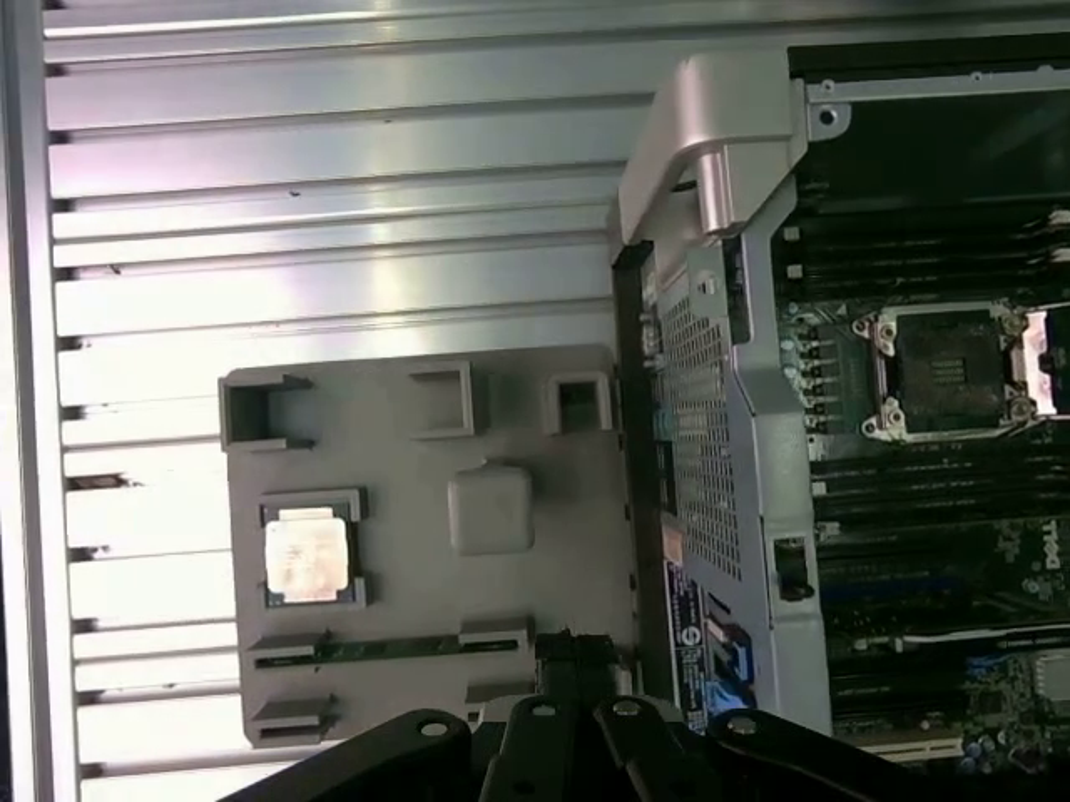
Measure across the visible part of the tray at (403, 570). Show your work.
True span: about 21.9 cm
Opposite edges: (233, 560), (628, 528)
Apparent span = sqrt((628 - 233)^2 + (560 - 528)^2) = 396 px
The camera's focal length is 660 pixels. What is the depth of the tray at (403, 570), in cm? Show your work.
Distance from the camera = focal length * true span / apparent span = 660 * 21.9 / 396 = 36.5 cm
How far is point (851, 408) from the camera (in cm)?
36.1
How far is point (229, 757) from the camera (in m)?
0.366
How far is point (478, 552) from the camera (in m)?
0.231
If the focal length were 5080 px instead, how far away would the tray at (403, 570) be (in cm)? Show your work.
Distance from the camera = focal length * true span / apparent span = 5080 * 21.9 / 396 = 280.9 cm
